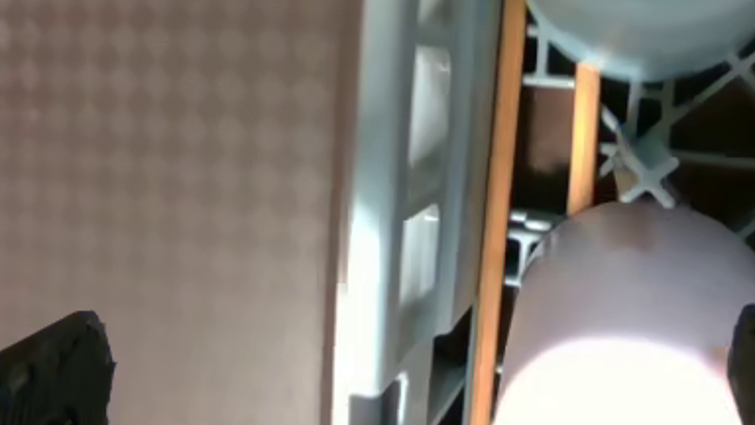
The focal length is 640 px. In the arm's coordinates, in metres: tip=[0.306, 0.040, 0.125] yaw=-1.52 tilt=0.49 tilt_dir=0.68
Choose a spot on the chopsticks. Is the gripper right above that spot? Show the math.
Chopsticks: at (500, 174)
Spot straight below the gripper: (515, 223)
Offset right in the picture ≈ -0.005 m
Offset up in the picture ≈ 0.016 m
Picture right, in the arm's axes = (cos(yaw), sin(yaw)) = (cos(-1.52), sin(-1.52)) = (0.051, -0.999)
Picture up, in the arm's axes = (-sin(yaw), cos(yaw)) = (0.999, 0.051)
Move = offset right × picture right + offset up × picture up = -0.005 × (0.051, -0.999) + 0.016 × (0.999, 0.051) = (0.016, 0.006) m
New position = tip + move = (0.306, 0.040) + (0.016, 0.006) = (0.322, 0.046) m
Length of the move = √(0.016² + 0.006²) = 0.017 m
Lined up (within 0.02 m)? 0.017 < 0.02, so yes
